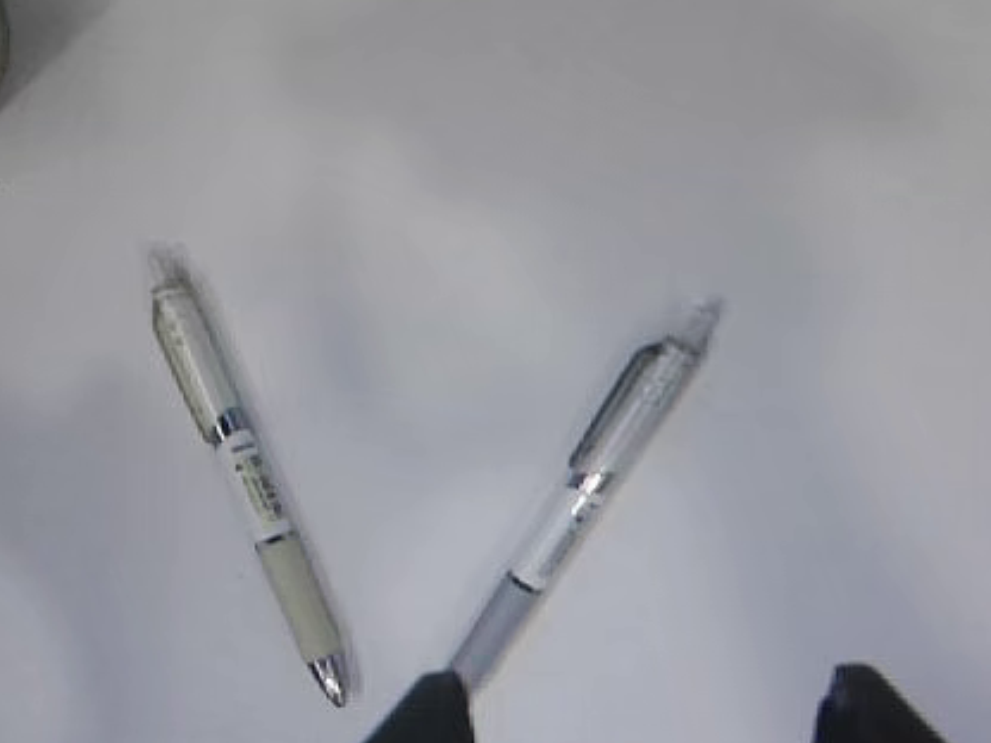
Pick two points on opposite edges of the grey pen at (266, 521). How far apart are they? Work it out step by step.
True size: about 15.0 cm
Endpoints: (152, 256), (344, 703)
Size in pixels = sqrt((344 - 152)^2 + (703 - 256)^2) = 486 px
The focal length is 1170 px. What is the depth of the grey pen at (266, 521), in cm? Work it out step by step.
Distance from the camera = focal length * true size / size in pixels = 1170 * 15.0 / 486 = 36.1 cm
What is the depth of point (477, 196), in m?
0.343
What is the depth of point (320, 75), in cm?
34.9
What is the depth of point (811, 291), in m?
0.328
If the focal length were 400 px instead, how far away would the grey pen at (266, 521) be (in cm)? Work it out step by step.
Distance from the camera = focal length * true size / size in pixels = 400 * 15.0 / 486 = 12.3 cm
